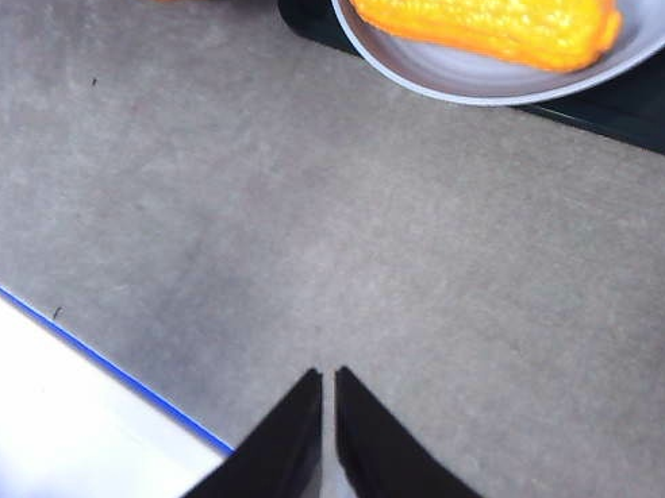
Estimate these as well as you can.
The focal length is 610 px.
[INFO] camera depth of the corn at (484,10): 0.281 meters
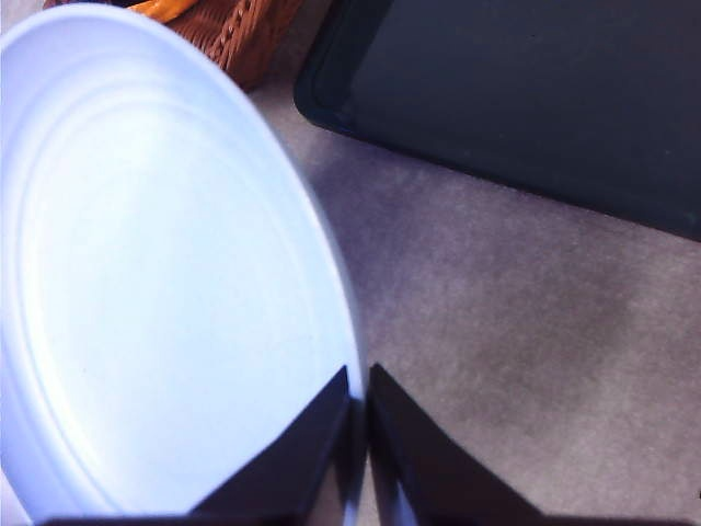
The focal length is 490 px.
[INFO] camera depth of point (593,419): 0.223 meters
